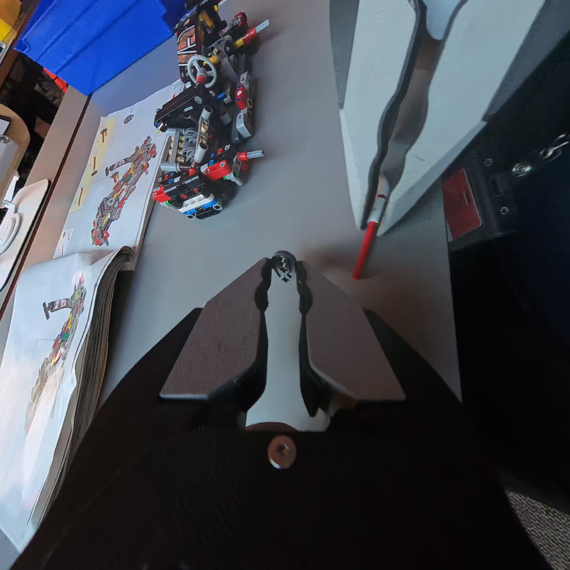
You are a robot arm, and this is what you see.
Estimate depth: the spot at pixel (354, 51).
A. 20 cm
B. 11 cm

B

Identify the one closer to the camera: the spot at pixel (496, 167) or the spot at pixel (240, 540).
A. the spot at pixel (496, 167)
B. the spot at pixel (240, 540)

B

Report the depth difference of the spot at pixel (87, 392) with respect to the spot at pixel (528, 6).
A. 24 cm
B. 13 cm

B

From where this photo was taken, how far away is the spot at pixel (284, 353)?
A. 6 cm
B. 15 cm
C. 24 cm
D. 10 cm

B

